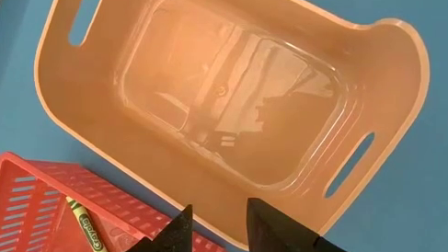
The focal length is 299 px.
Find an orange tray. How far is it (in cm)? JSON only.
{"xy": [237, 103], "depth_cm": 17.7}
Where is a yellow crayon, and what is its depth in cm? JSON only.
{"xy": [91, 230], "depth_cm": 21.9}
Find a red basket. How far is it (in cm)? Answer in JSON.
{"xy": [45, 214], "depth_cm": 22.2}
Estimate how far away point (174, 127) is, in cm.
19.1
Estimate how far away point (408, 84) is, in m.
0.109
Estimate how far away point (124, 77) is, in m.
0.195
